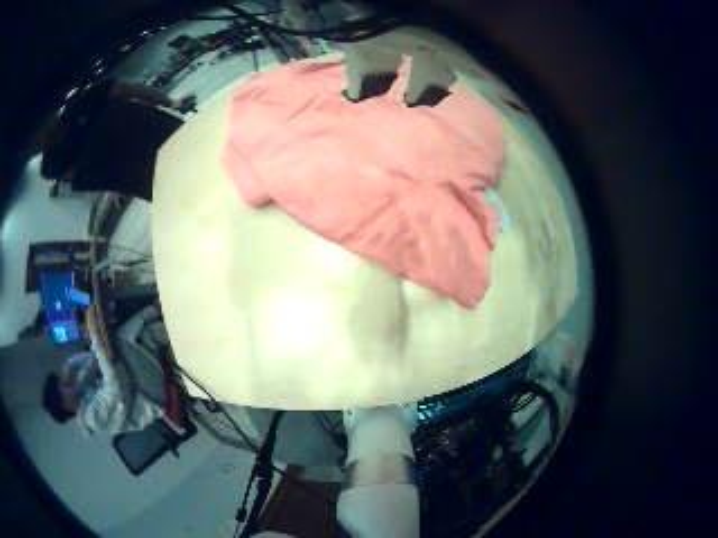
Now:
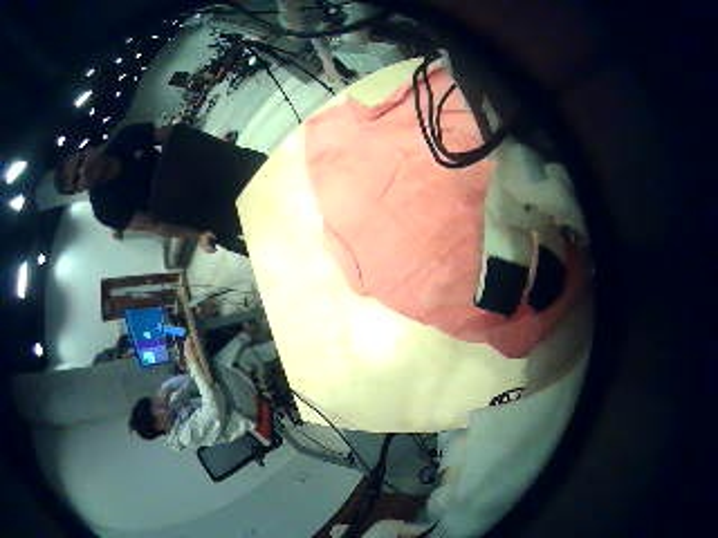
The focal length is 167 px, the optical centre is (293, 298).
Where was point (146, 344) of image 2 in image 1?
[58, 317]
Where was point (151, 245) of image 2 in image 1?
[80, 208]
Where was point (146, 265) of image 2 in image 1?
[72, 231]
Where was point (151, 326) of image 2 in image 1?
[61, 293]
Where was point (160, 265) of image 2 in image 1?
[84, 231]
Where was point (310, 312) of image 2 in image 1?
[197, 250]
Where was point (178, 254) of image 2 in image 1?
[103, 220]
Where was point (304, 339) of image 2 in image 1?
[188, 286]
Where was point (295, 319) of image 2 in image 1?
[181, 262]
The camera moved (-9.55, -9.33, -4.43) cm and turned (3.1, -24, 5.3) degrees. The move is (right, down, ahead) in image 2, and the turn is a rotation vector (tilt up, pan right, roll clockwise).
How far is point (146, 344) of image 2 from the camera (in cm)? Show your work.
Match in image 1: (58, 317)
Lens distortion: too large to triangulate
Estimated depth: about 137.2 cm
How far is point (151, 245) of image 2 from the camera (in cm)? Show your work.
Match in image 1: (80, 208)
Lens distortion: too large to triangulate
Estimated depth: about 323.4 cm
